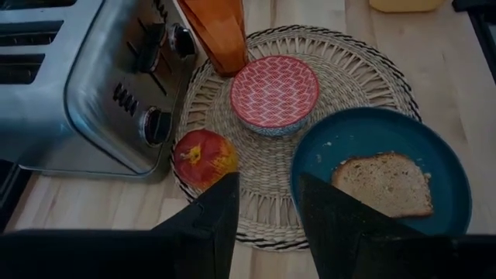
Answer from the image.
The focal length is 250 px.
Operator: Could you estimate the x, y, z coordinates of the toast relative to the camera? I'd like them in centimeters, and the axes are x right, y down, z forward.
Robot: [16.7, 4.6, 31.2]
